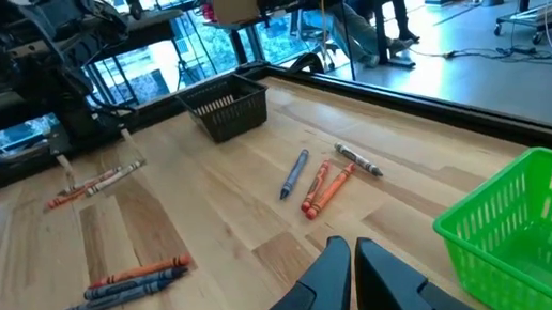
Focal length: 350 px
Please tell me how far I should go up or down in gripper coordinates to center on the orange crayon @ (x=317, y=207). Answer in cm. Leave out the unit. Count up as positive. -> -7.4
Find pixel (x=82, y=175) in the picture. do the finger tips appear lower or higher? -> lower
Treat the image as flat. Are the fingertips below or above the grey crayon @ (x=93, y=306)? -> above
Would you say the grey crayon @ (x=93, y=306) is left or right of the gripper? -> left
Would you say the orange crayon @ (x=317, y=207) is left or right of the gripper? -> left
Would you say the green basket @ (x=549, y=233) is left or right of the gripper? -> right
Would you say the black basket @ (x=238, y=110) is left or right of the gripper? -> left
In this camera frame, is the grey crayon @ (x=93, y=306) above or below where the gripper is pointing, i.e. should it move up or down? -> down
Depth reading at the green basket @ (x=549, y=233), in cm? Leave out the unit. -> 25.0
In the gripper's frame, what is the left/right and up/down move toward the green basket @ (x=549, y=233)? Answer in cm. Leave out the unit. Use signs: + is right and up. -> 15.5, -6.0
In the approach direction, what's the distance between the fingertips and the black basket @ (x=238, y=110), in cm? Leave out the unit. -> 41.4
